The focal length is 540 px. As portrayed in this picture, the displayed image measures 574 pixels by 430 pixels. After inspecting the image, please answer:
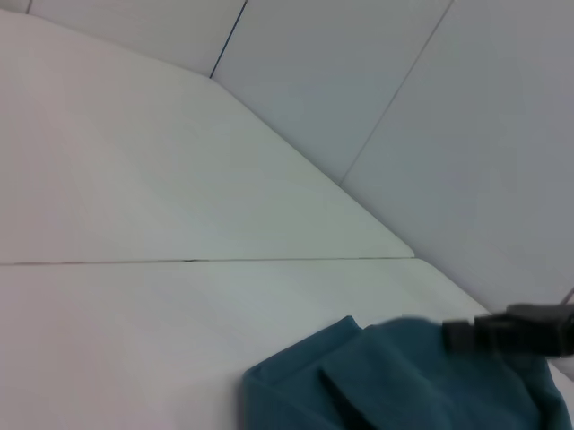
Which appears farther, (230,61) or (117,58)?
(230,61)

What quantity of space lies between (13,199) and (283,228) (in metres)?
0.310

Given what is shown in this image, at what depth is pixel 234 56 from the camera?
1.108 metres

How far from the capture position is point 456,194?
82.7cm

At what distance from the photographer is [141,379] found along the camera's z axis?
12.61 inches

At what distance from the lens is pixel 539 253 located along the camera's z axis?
75.1 cm

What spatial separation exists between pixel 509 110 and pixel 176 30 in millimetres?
603

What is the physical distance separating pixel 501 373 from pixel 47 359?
1.154 feet

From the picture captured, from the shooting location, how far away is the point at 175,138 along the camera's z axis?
71.4 cm

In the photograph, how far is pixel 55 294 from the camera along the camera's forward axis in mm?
344

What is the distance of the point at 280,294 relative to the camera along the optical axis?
19.61 inches

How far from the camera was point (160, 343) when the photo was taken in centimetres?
35.5

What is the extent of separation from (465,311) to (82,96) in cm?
56.1

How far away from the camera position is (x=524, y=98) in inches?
30.37

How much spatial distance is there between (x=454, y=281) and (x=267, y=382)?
527mm

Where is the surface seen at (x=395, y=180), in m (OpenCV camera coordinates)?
(0.187, -0.063, 0.893)

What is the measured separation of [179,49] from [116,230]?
0.692 m

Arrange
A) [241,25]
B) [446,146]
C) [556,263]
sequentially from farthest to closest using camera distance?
[241,25] → [446,146] → [556,263]

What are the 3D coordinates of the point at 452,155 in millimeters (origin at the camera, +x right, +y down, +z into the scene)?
(260, -97, 834)

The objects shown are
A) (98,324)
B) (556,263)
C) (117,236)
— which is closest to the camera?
(98,324)

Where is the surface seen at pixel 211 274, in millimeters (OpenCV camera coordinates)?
(-60, 47, 465)

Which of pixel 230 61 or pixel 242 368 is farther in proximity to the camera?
pixel 230 61

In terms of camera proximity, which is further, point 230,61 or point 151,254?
point 230,61
